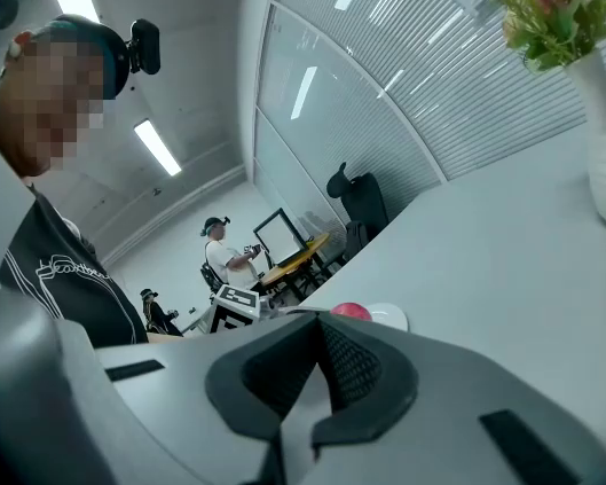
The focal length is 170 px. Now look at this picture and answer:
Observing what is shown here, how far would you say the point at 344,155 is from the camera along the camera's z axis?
1.144 meters

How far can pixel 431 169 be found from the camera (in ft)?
2.227

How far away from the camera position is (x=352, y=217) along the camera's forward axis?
131.2 centimetres

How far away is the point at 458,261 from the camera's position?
0.815 feet

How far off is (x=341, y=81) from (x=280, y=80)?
71.3cm

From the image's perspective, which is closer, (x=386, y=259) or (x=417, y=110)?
(x=386, y=259)

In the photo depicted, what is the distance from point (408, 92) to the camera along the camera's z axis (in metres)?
0.528

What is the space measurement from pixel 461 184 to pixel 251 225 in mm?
3815

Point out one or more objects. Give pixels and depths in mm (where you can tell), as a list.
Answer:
- plate (392, 315): 268 mm
- apple (349, 311)

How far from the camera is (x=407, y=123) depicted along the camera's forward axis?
2.031ft

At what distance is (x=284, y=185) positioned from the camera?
95.29 inches

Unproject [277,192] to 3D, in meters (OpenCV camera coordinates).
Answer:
(-0.428, -0.833, 2.810)

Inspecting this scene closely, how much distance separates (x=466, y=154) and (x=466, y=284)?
682mm

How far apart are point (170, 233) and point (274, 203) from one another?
8.286 feet

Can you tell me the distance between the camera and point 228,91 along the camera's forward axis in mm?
1944

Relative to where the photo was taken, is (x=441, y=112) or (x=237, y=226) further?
(x=237, y=226)

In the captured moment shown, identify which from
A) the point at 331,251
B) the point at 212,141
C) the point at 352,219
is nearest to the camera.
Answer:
the point at 352,219

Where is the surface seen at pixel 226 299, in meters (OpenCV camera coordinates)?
(-0.103, 0.077, 0.222)
